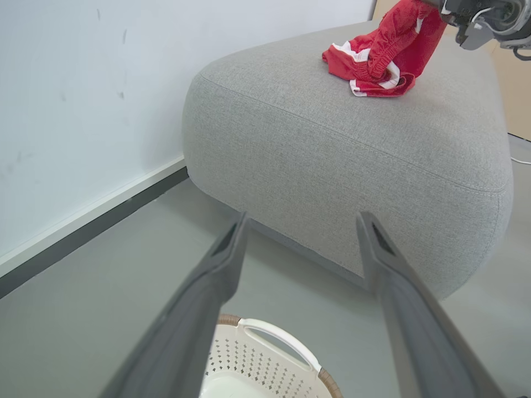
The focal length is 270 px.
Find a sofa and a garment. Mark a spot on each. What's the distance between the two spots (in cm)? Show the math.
Sofa: at (344, 143), depth ≈ 36.1 cm
Garment: at (383, 56), depth ≈ 36.8 cm
Offset in the image plane ≈ 14.0 cm
Depth offset = 36.8 - 36.1 = 0.7 cm
Straight-line distance = √(offset in the image plane² + depth offset²) = √(14.0² + 0.7²) = 14.0 cm
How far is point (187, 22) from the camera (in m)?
0.51
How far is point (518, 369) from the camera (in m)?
0.47
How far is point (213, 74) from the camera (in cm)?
42.3
